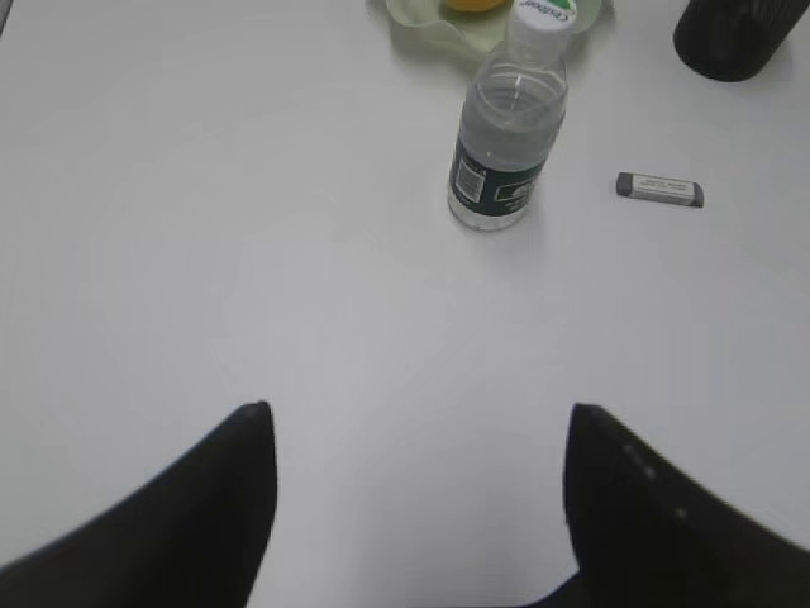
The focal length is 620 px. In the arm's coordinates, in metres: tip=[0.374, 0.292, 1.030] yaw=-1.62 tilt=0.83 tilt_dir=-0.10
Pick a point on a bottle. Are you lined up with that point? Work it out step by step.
Bottle: at (513, 113)
Spot straight below the gripper: (382, 547)
Offset right in the picture ~ 0.062 m
Offset up in the picture ~ 0.211 m
Picture right, in the arm's axes = (cos(yaw), sin(yaw)) = (cos(-1.62), sin(-1.62)) = (-0.049, -0.999)
Picture up, in the arm's axes = (-sin(yaw), cos(yaw)) = (0.999, -0.049)
Move = offset right * picture right + offset up * picture up = 0.062 * (-0.049, -0.999) + 0.211 * (0.999, -0.049) = (0.208, -0.072) m
Target = tip + move = (0.374, 0.292) + (0.208, -0.072) = (0.582, 0.220) m
Distance to move = sqrt(0.208**2 + (-0.072)**2) = 0.220 m
Lined up (within 0.02 m)? 0.220 >= 0.02, so no
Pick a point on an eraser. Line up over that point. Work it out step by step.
Eraser: at (653, 189)
Spot straight below the gripper: (382, 547)
Offset right in the picture ~ 0.188 m
Offset up in the picture ~ 0.240 m
Picture right, in the arm's axes = (cos(yaw), sin(yaw)) = (cos(-1.62), sin(-1.62)) = (-0.049, -0.999)
Picture up, in the arm's axes = (-sin(yaw), cos(yaw)) = (0.999, -0.049)
Move = offset right * picture right + offset up * picture up = 0.188 * (-0.049, -0.999) + 0.240 * (0.999, -0.049) = (0.231, -0.200) m
Target = tip + move = (0.374, 0.292) + (0.231, -0.200) = (0.605, 0.092) m
Distance to move = sqrt(0.231**2 + (-0.200)**2) = 0.306 m
Lined up before moving (within 0.02 m)? 0.306 >= 0.02, so no
